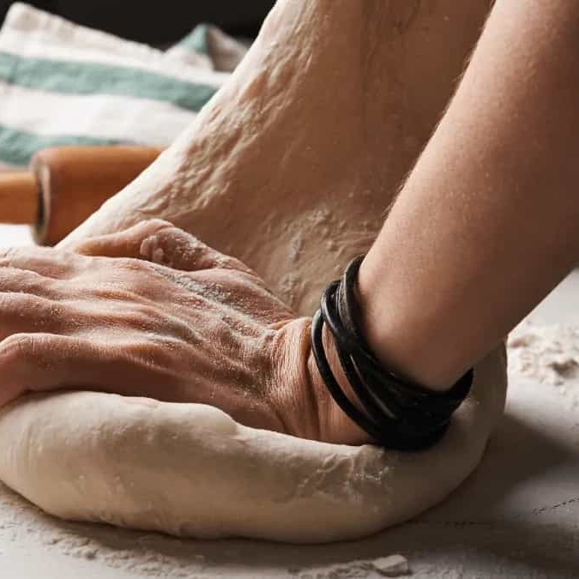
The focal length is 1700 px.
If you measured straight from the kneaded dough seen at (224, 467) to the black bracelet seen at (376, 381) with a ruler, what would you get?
From the kneaded dough seen at (224, 467) to the black bracelet seen at (376, 381) it is 6.3 cm.
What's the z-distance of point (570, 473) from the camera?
Point (570, 473) lies at roughly 67.9 cm from the camera.
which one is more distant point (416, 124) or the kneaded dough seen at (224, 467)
Of point (416, 124) and the kneaded dough seen at (224, 467), the more distant from the viewpoint is point (416, 124).
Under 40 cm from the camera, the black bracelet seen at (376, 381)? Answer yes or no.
No
